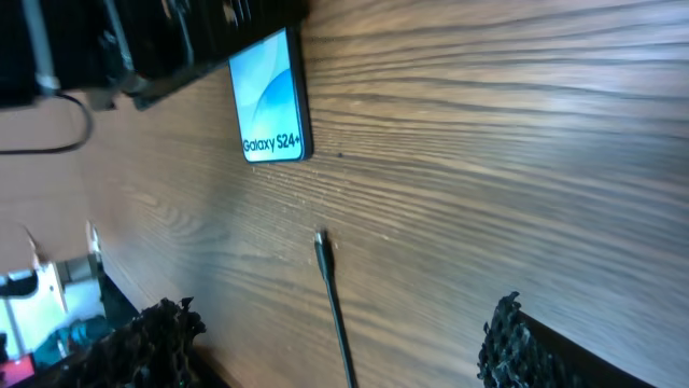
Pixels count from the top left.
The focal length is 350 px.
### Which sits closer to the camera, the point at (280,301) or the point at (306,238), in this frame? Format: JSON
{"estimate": "point at (306,238)"}

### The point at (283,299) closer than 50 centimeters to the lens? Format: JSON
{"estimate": true}

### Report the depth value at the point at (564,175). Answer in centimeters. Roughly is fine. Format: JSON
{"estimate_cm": 13}

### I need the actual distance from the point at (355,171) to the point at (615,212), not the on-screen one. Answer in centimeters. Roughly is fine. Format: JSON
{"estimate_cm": 12}

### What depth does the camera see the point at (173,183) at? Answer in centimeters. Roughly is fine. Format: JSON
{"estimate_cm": 42}

